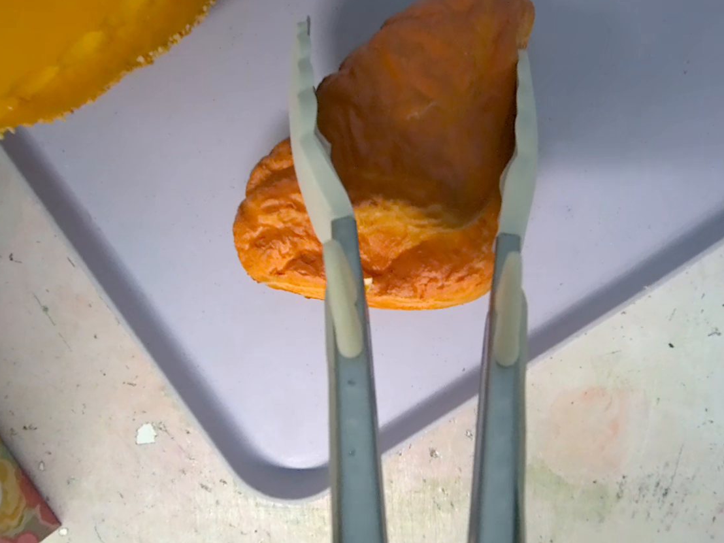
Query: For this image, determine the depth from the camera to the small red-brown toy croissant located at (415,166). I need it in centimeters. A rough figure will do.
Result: 15 centimeters
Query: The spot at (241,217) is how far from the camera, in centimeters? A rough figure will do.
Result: 17 centimeters
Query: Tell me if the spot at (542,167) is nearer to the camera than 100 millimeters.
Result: nope
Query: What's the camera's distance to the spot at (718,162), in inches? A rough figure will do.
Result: 7 inches
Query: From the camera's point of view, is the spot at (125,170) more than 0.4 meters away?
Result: nope
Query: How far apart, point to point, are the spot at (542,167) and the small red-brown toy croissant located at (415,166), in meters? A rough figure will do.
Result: 0.07 meters
